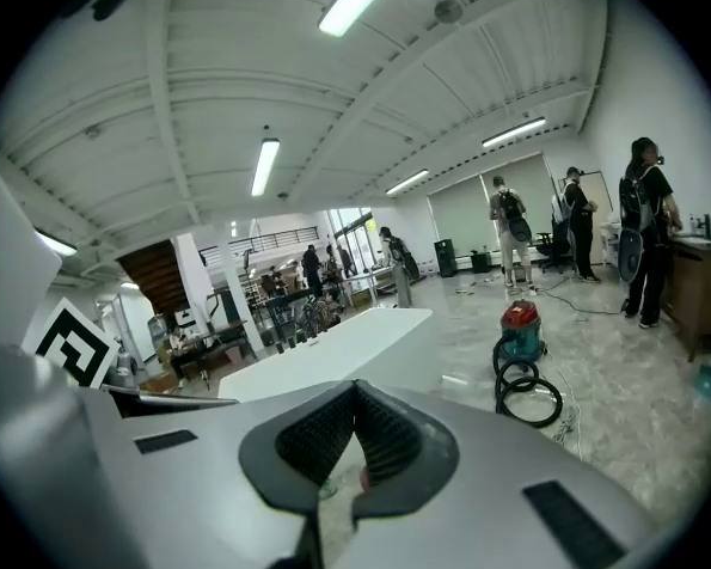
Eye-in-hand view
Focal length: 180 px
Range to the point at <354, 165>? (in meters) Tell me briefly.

Roughly 3.10 metres.

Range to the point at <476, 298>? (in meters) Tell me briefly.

Roughly 2.74 metres.

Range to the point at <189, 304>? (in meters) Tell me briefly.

Roughly 2.84 metres.

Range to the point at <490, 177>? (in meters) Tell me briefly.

Roughly 3.59 metres.

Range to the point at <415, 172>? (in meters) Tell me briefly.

Roughly 3.46 metres.

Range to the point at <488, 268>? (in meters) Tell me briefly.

Roughly 3.99 metres.

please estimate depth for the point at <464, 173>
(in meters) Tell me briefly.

Estimated at 3.91 metres.

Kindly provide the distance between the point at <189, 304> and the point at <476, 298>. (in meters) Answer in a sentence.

My estimate is 5.38 metres.

